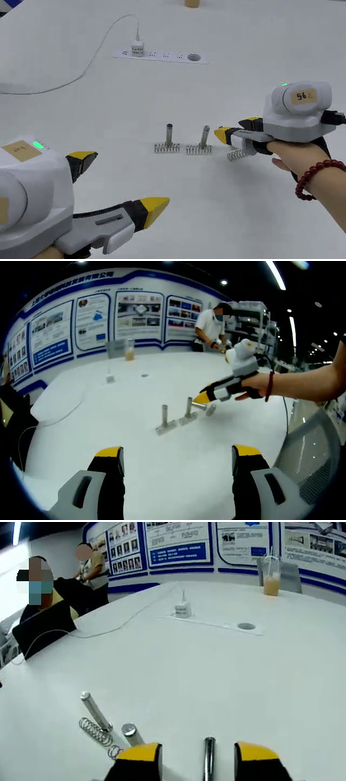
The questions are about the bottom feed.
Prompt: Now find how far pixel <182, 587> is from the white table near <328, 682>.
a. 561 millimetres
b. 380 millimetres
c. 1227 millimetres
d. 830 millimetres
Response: d

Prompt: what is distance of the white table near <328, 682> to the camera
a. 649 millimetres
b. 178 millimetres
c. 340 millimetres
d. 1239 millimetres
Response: b

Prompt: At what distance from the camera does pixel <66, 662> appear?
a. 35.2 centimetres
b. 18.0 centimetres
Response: a

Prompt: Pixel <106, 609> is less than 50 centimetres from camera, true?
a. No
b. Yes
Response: a

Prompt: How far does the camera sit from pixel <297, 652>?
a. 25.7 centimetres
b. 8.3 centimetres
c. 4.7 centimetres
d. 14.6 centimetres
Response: a

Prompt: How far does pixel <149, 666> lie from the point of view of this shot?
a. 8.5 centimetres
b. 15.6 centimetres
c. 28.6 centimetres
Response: c

